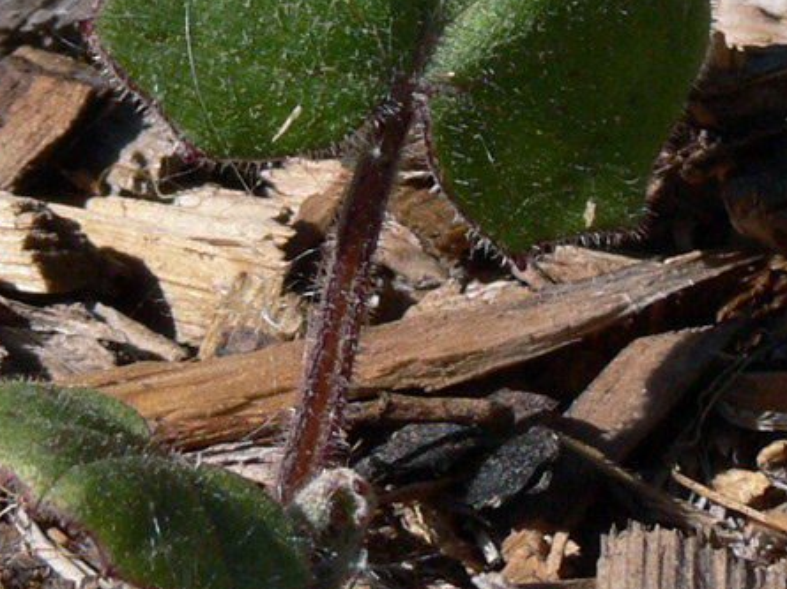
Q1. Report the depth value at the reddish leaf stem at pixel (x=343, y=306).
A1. Roughly 19.7cm.

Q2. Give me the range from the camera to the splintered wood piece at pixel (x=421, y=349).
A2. I'd estimate 21.2cm.

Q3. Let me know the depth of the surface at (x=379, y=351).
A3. 21.2cm or so.

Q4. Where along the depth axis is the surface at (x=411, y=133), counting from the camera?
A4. Close to 19.4cm.

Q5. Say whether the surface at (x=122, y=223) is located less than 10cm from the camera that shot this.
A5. No.

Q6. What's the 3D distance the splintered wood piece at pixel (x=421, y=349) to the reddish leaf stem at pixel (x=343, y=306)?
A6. 1.8cm or so.

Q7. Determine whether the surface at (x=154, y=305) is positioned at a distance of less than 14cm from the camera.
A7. No.

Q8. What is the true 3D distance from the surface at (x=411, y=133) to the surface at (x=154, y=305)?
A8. ~4.5cm

